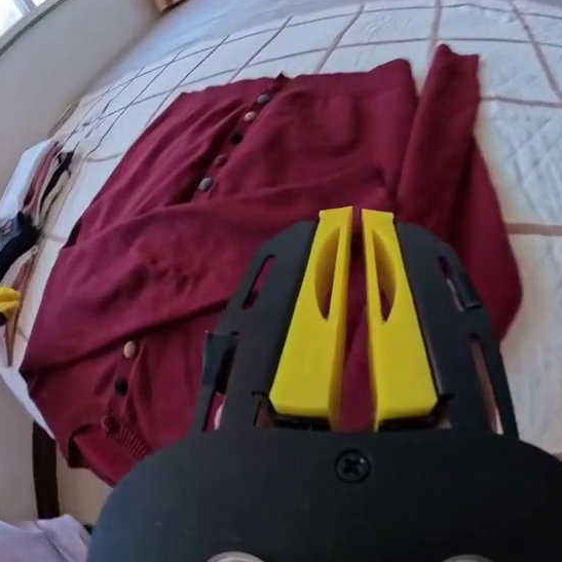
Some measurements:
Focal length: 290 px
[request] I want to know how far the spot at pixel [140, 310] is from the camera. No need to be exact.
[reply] About 35cm
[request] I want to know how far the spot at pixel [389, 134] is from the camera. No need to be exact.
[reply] About 29cm
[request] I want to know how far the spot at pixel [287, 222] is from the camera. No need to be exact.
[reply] About 31cm
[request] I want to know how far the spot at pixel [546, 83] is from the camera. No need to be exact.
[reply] About 24cm
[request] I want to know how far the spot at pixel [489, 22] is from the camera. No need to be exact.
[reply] About 33cm
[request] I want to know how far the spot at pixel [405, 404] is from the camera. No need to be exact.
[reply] About 6cm
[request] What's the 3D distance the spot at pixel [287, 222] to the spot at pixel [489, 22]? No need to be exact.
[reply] About 63cm
